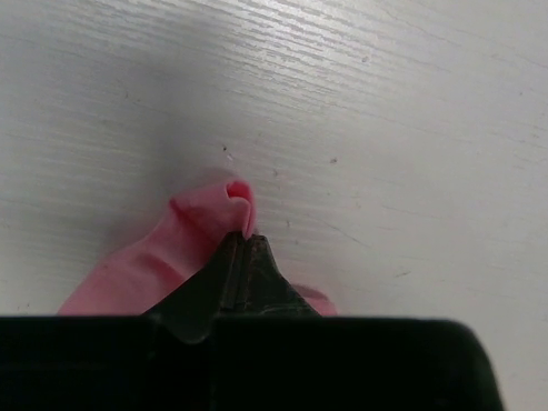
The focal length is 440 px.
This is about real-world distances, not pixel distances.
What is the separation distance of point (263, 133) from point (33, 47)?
0.072m

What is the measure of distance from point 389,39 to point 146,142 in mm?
83

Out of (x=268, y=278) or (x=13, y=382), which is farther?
(x=268, y=278)

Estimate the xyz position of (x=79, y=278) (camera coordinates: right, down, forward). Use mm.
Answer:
(-66, 25, 146)

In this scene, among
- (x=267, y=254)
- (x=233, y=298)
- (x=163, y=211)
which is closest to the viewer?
(x=233, y=298)

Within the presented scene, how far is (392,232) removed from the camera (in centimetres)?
16.2

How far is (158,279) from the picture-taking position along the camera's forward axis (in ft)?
0.487

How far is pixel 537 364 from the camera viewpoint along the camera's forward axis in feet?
0.651

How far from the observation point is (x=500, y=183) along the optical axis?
163 mm

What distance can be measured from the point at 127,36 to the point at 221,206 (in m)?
0.059

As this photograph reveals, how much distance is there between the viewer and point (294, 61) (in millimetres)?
135

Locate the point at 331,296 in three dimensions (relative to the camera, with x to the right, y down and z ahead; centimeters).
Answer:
(2.2, 3.4, 16.6)

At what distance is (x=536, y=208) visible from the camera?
169 millimetres

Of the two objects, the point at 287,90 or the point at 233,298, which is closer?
the point at 233,298

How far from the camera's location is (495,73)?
14.8 centimetres

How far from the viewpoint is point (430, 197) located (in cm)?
16.0

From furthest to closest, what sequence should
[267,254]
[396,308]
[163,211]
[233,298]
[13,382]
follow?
[396,308]
[163,211]
[267,254]
[233,298]
[13,382]

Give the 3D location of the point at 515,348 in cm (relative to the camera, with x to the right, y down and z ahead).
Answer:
(10.5, 6.2, 19.3)

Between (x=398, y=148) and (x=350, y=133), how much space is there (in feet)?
0.060

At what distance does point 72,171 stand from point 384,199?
0.105 meters

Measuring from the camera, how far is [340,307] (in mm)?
169

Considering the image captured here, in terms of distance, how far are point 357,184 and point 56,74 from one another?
102mm

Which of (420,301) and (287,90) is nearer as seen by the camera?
(287,90)
